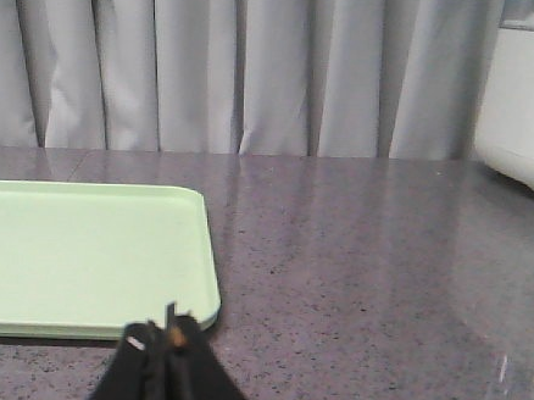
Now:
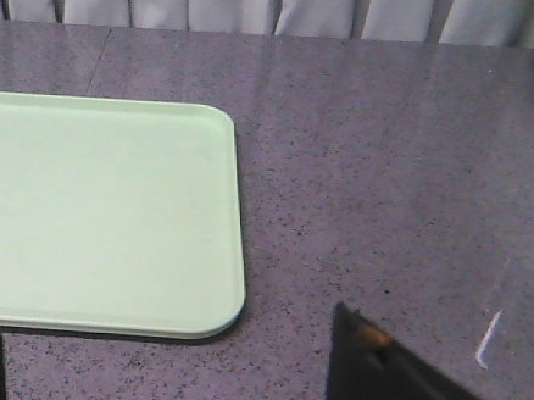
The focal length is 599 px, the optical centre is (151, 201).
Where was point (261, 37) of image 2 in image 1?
[227, 155]
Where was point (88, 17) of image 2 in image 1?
[67, 141]
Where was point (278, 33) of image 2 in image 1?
[242, 152]
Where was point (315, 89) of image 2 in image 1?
[279, 184]
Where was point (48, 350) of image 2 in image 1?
[15, 355]
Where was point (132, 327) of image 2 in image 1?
[104, 326]
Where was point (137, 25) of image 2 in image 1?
[112, 147]
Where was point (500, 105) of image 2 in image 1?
[451, 193]
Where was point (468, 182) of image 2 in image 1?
[431, 239]
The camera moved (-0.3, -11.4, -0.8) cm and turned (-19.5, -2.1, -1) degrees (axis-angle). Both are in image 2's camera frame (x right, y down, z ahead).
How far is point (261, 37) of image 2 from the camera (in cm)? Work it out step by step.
In image 1: (227, 155)
Lens distortion: small
With the camera's turn undone = (227, 155) rotated by (19.5, 2.1, 1) degrees = (260, -64)
Shift in y = -64 - 37 = -101 px
Pixels from centre = -64 - 201 = -265 px
Depth = (focal length * move down - pixels from centre * move ahead) / shift = (599 * (-11.4) - (-265) * (-0.8)) / (-101) = (-6828.6 - 212) / (-101) = -7040.6 / (-101) = 69.7 cm
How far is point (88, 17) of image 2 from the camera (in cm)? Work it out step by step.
In image 1: (67, 141)
Lens distortion: small
With the camera's turn undone = (67, 141) rotated by (19.5, 2.1, 1) degrees = (85, -82)
Shift in y = -82 - 17 = -99 px
Pixels from centre = -82 - 201 = -283 px
Depth = (focal length * move down - pixels from centre * move ahead) / shift = (599 * (-11.4) - (-283) * (-0.8)) / (-99) = (-6828.6 - 226.4) / (-99) = -7055 / (-99) = 71.3 cm
